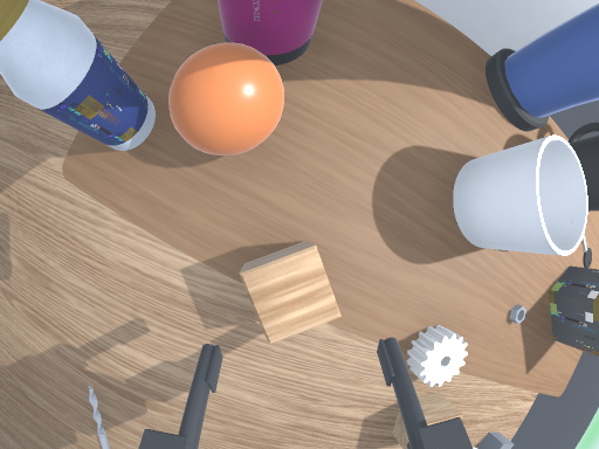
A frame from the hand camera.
Prompt: Which is nearest the camera out of the gear located at x=433, y=352 and the mug located at x=513, y=200?
Response: The mug

Prompt: Is distance camera to the ball located at x=226, y=98 smaller than 6 cm? (yes/no)
Response: No

Prompt: Estimate the camera's range to the spot at x=491, y=181.
Response: 15.4 cm

Prompt: Which of the bottle located at x=70, y=74 and the cube located at x=289, y=291 is at the greater distance from the camera?
Response: The cube

Prompt: How much is the distance from the cube located at x=289, y=291 to the gear located at x=433, y=352?
Response: 12.1 cm

Prompt: What's the distance from my viewpoint to the nut located at x=517, y=316?
Response: 19.9 cm

Prompt: Give me the range from the camera to the block located at x=495, y=442.
Response: 19.2 cm

Prompt: Is the camera more than 10 cm away from the spot at x=293, y=377? (yes/no)
Response: Yes

